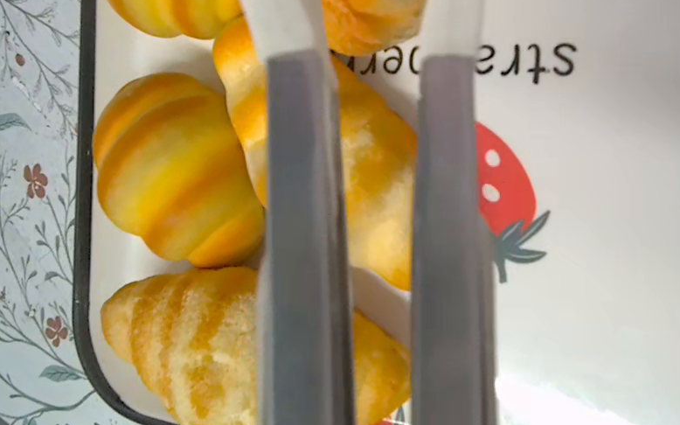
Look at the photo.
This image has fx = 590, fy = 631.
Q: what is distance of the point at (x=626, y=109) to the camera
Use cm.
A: 19.6
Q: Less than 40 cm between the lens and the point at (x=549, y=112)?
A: yes
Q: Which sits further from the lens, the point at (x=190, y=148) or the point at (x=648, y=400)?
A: point at (x=190, y=148)
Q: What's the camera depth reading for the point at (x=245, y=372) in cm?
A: 22.5
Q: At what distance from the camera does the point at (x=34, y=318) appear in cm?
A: 35.1
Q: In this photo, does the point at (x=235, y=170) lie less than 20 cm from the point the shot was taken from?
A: no
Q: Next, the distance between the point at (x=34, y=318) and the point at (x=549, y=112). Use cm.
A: 29.8
